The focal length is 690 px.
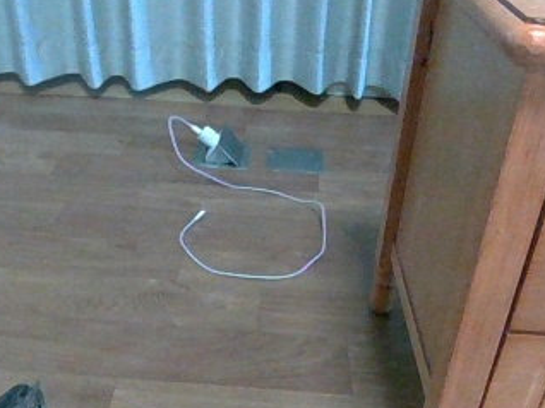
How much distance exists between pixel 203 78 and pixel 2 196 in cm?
65.5

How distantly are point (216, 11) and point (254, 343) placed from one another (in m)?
0.990

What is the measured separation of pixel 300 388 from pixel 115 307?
1.014 feet

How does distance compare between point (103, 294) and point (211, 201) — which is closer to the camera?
point (103, 294)

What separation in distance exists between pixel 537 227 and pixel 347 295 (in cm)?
55.5

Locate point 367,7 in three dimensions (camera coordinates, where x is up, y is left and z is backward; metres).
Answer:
(0.458, -0.223, -1.670)

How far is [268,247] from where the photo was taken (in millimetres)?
1159

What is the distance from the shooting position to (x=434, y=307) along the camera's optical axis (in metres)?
0.672

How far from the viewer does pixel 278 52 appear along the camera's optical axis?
1746mm

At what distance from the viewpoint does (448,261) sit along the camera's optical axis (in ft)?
2.047

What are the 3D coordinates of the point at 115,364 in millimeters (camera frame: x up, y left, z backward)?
(-213, 208, -886)

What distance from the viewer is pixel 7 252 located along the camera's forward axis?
1.106 metres

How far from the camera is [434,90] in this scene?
0.743m

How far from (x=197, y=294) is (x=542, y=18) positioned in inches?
27.73

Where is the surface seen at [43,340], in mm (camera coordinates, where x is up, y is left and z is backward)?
(-188, 317, -923)

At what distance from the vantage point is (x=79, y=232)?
1.173m

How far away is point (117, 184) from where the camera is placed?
1.341 meters

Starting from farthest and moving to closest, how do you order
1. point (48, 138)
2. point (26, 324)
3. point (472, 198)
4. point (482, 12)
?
point (48, 138), point (26, 324), point (472, 198), point (482, 12)

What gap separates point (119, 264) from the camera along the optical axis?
109.3cm

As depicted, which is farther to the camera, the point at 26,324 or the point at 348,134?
the point at 348,134

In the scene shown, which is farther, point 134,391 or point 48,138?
point 48,138

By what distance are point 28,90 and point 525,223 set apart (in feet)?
5.085

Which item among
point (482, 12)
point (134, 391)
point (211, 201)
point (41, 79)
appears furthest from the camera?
point (41, 79)
